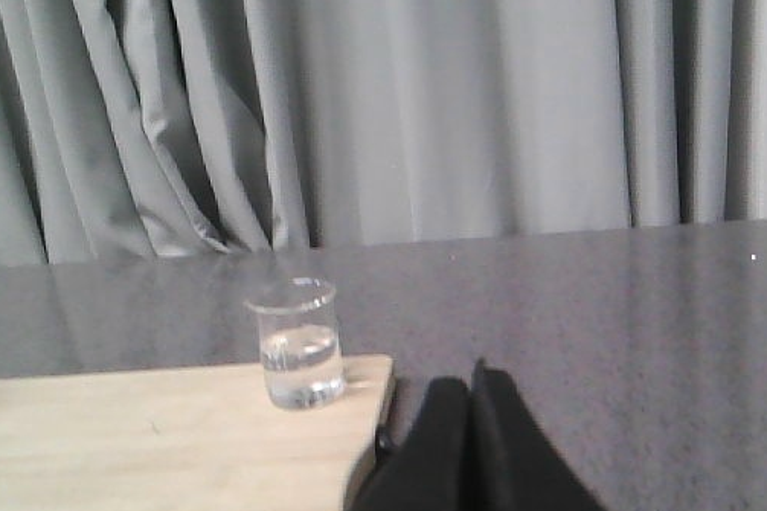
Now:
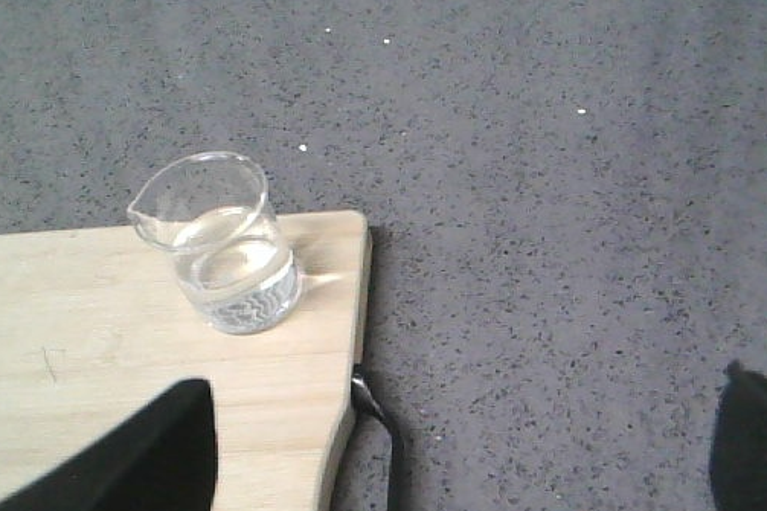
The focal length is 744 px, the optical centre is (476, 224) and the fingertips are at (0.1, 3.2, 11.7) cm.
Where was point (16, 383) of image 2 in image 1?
[128, 436]
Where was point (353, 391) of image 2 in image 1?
[376, 437]
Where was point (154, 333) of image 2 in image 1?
[234, 412]
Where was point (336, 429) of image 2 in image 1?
[363, 451]
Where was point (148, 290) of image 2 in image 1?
[232, 393]
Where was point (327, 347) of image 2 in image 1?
[359, 413]
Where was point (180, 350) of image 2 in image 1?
[252, 419]
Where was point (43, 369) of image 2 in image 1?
[150, 430]
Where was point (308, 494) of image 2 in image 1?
[340, 479]
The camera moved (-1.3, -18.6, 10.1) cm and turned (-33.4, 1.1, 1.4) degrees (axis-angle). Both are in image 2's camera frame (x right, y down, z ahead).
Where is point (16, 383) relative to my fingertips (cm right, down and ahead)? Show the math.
Same point in image 1: (128, 436)
Lens distortion: small
Corrected for the turn = (128, 436) rotated by (33.4, -1.1, -1.4) degrees = (108, -2)
Disparity in y = -2 - 383 = -385 px
Pixels from centre = -2 - 224 = -226 px
Depth = (focal length × move down - pixels from centre × move ahead) / disparity = (744 × (-18.6) - (-226) × 10.1) / (-385) = (-13838.4 - (-2282.6)) / (-385) = -11555.8 / (-385) = 30.0 cm
Right of the camera ≈ -18.4 cm
Down from the camera ≈ 6.3 cm
Offset = (right, down, depth) - fingertips = (-18.4, 6.3, 30.0) - (0.1, 3.2, 11.7) = (-18.5, 3.1, 18.3) cm
Between the fingers? no
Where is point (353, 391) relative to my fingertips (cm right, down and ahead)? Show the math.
Same point in image 1: (376, 437)
Lens distortion: small
Corrected for the turn = (376, 437) rotated by (33.4, -1.1, -1.4) degrees = (360, -7)
Disparity in y = -7 - 391 = -398 px
Pixels from centre = -7 - 224 = -231 px
Depth = (focal length × move down - pixels from centre × move ahead) / disparity = (744 × (-18.6) - (-231) × 10.1) / (-398) = (-13838.4 - (-2333.1)) / (-398) = -11505.3 / (-398) = 28.9 cm
Right of the camera = (x - centre x) × depth / focal length = (353 - 476) × 28.9 / 744 = -4.8 cm
Down from the camera = (y - centre y) × depth / focal length = (391 - 224) × 28.9 / 744 = 6.5 cm
Offset = (right, down, depth) - fingertips = (-4.8, 6.5, 28.9) - (0.1, 3.2, 11.7) = (-4.9, 3.3, 17.2) cm
Between the fingers? no
